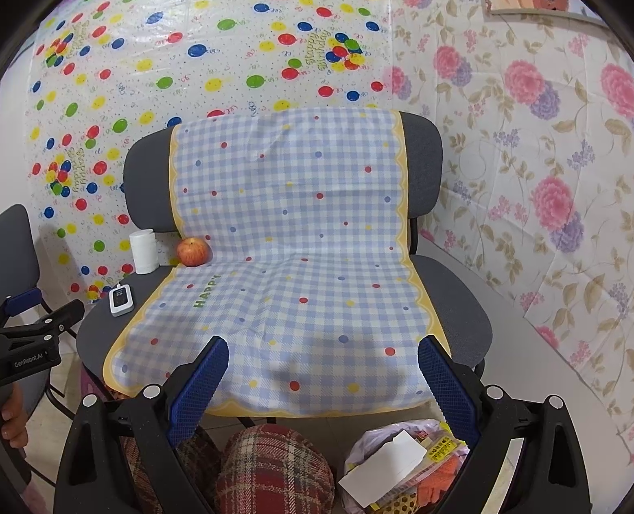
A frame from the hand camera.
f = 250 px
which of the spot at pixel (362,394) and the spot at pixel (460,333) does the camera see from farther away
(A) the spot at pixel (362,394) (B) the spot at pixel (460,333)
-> B
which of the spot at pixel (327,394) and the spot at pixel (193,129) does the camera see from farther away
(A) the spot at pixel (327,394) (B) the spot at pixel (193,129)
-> B
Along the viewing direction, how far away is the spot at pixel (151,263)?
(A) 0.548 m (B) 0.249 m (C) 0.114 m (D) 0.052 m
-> A
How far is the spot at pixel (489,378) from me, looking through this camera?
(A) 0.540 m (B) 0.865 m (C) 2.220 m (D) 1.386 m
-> A
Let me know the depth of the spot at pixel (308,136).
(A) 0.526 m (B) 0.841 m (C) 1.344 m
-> A
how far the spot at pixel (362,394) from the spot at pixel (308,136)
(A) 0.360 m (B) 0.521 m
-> B
